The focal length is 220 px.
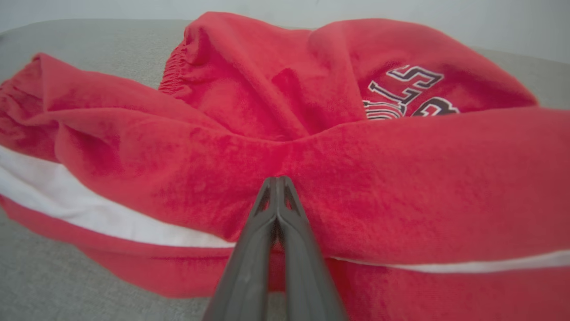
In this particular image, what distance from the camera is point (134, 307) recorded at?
0.090 m

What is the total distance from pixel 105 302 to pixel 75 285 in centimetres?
1.9

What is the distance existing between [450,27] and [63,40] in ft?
1.922

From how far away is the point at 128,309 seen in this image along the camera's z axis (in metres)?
0.089

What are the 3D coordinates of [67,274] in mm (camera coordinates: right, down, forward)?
(-100, 53, 96)

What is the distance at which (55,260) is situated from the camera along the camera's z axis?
0.324 ft

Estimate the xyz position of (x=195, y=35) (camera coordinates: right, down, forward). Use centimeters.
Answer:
(-6.9, -9.6, 16.6)

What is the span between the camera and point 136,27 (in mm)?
257

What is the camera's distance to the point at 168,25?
0.272 m

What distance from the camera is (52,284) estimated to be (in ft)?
0.307

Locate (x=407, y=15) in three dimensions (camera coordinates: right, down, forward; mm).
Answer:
(227, -264, 389)

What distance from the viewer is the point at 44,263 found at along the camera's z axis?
98 millimetres

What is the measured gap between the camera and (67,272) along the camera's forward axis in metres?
0.096

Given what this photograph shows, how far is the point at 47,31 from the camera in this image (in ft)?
0.820
